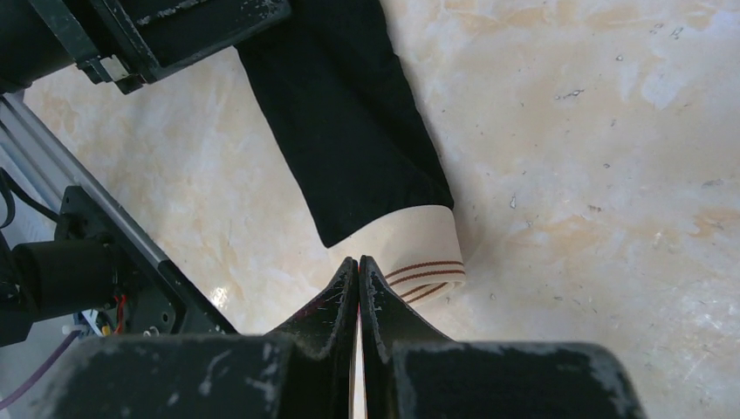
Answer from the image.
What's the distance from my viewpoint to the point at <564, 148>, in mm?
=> Roughly 164 millimetres
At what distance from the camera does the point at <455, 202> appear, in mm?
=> Roughly 189 millimetres
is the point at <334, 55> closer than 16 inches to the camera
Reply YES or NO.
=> YES
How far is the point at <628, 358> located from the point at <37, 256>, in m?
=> Roughly 0.38 metres
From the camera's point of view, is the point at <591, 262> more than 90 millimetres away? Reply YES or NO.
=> YES
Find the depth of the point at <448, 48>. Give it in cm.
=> Roughly 19 centimetres
